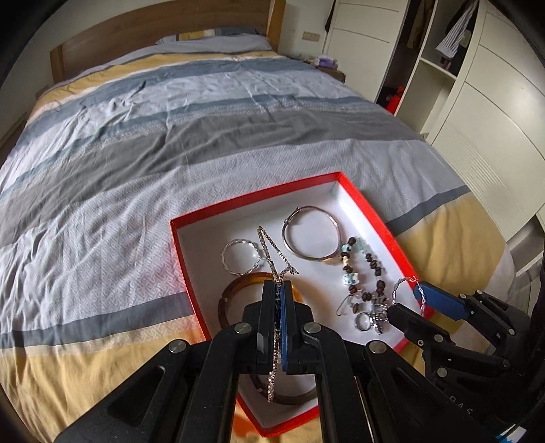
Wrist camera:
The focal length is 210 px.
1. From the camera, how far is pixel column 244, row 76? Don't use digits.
Fifty-eight centimetres.
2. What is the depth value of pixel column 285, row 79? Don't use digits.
Sixty-one centimetres.
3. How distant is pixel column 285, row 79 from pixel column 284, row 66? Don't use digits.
Twenty-seven centimetres.
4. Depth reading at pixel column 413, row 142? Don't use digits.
Forty-five centimetres.
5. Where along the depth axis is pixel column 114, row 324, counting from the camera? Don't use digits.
Fourteen centimetres.
